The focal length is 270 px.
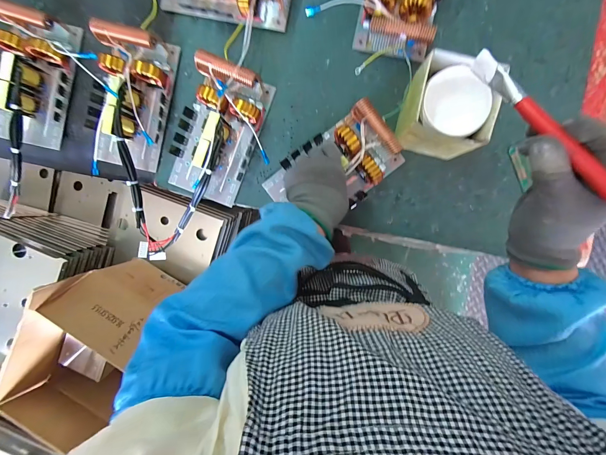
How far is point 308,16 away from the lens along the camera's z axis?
1.607 ft

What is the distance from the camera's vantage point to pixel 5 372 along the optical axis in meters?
0.56

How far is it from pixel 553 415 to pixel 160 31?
72.2 centimetres

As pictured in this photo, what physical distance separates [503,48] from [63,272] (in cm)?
102.1

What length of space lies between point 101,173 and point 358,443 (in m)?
0.57

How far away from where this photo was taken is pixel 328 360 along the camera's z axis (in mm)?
191

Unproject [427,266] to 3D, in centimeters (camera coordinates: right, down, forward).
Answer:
(58.1, 18.1, 127.2)

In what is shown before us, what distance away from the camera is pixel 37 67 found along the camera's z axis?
1.643ft

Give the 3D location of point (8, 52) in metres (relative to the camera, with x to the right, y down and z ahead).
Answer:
(-0.510, -0.302, 0.472)

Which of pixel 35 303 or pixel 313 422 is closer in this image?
pixel 313 422

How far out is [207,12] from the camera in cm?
48.8

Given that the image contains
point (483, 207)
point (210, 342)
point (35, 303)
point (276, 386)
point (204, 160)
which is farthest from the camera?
point (35, 303)

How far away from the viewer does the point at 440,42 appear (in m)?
0.49

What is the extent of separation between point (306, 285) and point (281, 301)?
0.216ft

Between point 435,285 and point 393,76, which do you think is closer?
point 393,76

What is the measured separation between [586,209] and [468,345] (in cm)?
17.0

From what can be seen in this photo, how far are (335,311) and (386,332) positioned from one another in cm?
6.8

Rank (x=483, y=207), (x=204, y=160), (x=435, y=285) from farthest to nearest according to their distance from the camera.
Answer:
(x=435, y=285) > (x=483, y=207) > (x=204, y=160)

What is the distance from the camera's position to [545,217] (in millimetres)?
259

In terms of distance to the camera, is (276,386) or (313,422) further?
(276,386)

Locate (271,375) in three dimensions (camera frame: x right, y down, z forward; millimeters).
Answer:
(-22, 102, 188)

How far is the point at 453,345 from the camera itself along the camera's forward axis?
21.5 cm

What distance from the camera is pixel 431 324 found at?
9.67 inches
